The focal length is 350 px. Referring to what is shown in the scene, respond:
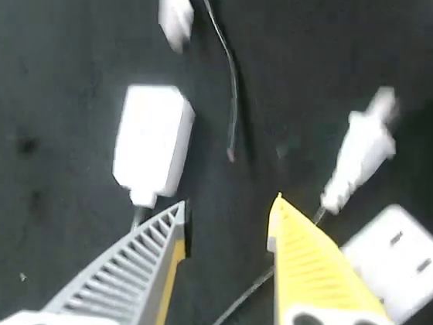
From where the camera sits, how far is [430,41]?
0.17 metres

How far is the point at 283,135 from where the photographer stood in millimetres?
176

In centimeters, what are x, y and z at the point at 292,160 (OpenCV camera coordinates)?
(3.7, -0.1, 17.1)

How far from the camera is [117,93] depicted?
0.21 metres

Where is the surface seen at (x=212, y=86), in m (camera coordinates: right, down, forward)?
(-0.002, -0.042, 0.193)

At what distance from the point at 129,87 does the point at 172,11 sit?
0.163ft

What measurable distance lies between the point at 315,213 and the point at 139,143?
0.09 metres

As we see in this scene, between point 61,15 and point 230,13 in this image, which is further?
point 61,15

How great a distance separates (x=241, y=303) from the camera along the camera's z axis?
0.16m

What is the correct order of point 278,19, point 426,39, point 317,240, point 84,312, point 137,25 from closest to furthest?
point 84,312 < point 317,240 < point 426,39 < point 278,19 < point 137,25

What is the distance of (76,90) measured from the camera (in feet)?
0.71

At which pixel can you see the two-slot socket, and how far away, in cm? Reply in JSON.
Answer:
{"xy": [398, 263], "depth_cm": 13.5}

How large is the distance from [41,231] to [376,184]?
6.79 inches

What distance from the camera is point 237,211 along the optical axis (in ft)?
0.56

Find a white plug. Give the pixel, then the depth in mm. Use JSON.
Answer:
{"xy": [360, 154], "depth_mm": 150}

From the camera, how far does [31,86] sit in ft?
0.74

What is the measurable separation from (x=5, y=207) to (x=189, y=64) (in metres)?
0.14

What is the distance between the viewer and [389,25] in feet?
0.59

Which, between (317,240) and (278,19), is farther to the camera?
(278,19)
